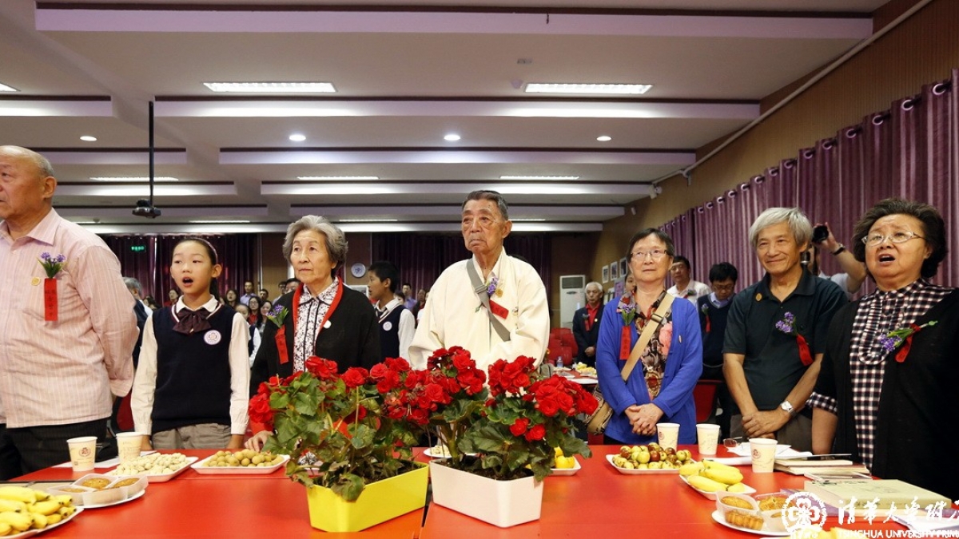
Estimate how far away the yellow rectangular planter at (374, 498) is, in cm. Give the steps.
Opposite edges: (309, 513), (427, 490)
True span ≈ 27.0 cm
Apparent span = √((427 − 309)² + (513 − 490)²) = 120 px
Focal length ≈ 660 px
Depth = focal length × true span ÷ apparent span = 660 × 27.0 ÷ 120 = 148.5 cm
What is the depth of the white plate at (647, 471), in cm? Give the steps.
Opposite edges: (605, 458), (677, 473)
True span ≈ 21.4 cm
Apparent span = √((677 − 605)² + (473 − 458)²) = 74 px
Depth = focal length × true span ÷ apparent span = 660 × 21.4 ÷ 74 = 190.9 cm
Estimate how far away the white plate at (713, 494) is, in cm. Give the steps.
Opposite edges: (681, 481), (756, 491)
True span ≈ 19.2 cm
Apparent span = √((756 − 681)² + (491 − 481)²) = 76 px
Depth = focal length × true span ÷ apparent span = 660 × 19.2 ÷ 76 = 166.7 cm
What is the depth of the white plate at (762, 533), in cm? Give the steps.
Opposite edges: (710, 513), (788, 536)
True span ≈ 17.5 cm
Apparent span = √((788 − 710)² + (536 − 513)²) = 81 px
Depth = focal length × true span ÷ apparent span = 660 × 17.5 ÷ 81 = 142.6 cm
